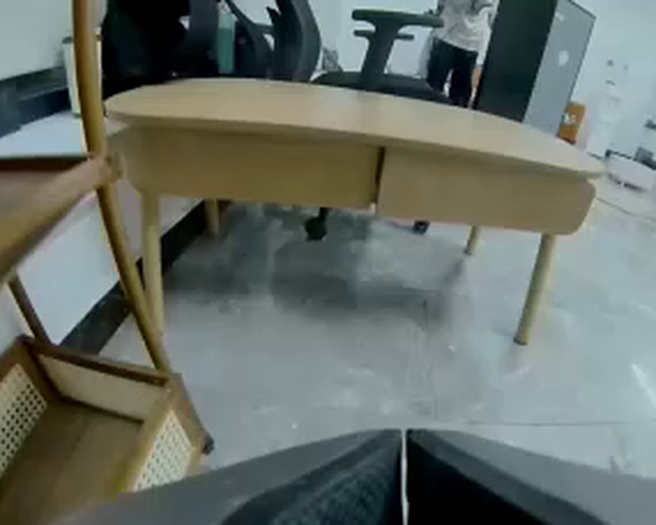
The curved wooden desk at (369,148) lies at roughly 0.501m from the camera.
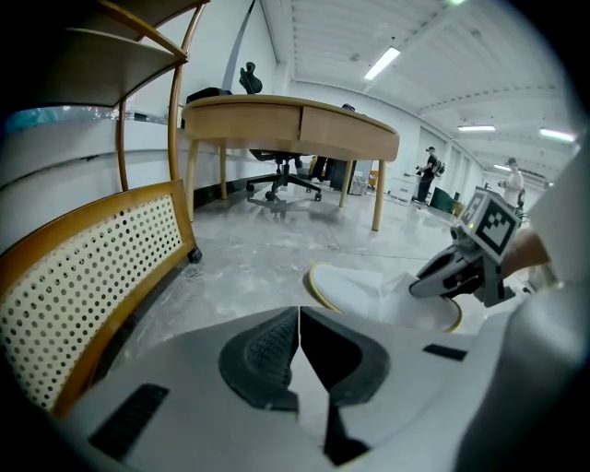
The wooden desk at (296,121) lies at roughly 0.381m from the camera.
